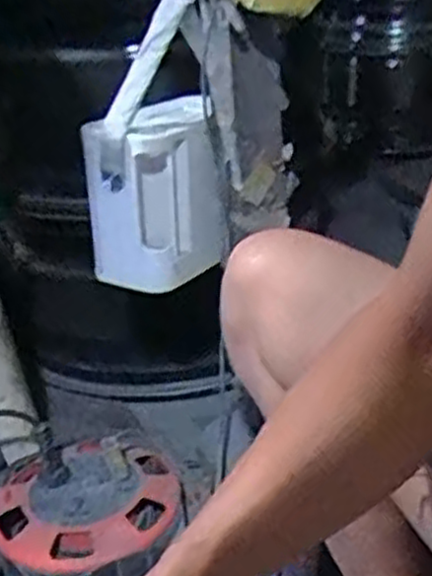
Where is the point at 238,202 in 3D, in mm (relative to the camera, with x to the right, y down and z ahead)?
(22, -84, 775)

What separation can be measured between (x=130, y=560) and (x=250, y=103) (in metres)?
0.459

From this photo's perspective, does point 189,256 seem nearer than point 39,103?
Yes

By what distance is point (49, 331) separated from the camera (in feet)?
3.613

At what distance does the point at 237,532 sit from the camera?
1.277 feet

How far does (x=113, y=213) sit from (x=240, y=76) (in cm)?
17.2

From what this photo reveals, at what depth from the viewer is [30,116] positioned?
87.8 centimetres

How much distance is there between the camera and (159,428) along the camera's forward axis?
3.478 ft

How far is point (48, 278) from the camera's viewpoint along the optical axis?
108.7cm

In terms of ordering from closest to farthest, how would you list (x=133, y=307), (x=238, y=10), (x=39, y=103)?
1. (x=238, y=10)
2. (x=39, y=103)
3. (x=133, y=307)

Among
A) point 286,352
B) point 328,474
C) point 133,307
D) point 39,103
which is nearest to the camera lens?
point 328,474

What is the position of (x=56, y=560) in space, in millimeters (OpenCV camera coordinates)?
(-159, 271, 746)

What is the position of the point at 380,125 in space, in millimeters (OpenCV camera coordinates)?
(361, -354, 1719)

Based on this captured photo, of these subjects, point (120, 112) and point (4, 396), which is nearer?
point (120, 112)

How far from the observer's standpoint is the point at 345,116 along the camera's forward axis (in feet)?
5.695

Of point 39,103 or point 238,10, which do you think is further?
point 39,103

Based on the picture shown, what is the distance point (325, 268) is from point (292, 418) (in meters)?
0.176

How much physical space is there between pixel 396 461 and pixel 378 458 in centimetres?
1.1

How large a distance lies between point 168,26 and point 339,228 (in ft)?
2.914

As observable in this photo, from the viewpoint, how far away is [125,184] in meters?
0.736

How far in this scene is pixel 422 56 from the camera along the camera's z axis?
1.751m

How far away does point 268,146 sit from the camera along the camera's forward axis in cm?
75.5

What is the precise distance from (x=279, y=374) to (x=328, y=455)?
0.146m
